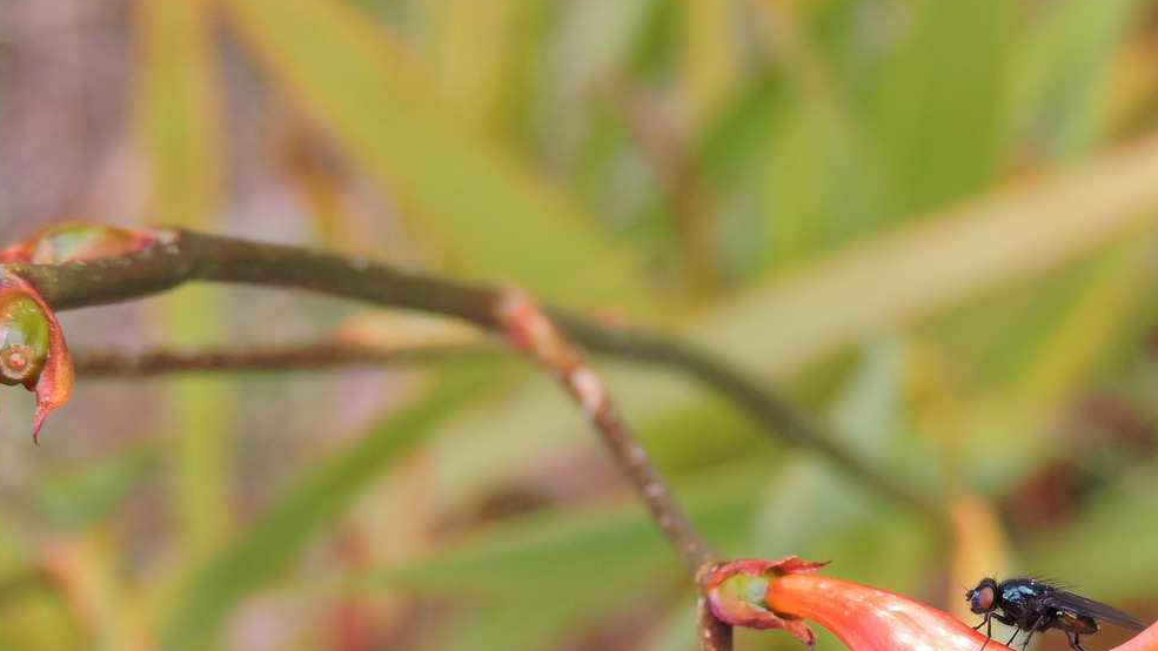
spatial distance the fly at (1039, 612) to the brown stem at (426, 296) = 3.4 cm
point-to-point distance the spot at (791, 591)–the spot at (864, 626) = 0.3 cm
the spot at (864, 626) depth value = 6.9 cm
measured depth of the brown stem at (426, 296) = 8.7 cm
the fly at (1039, 612) distance to camera = 7.6 cm
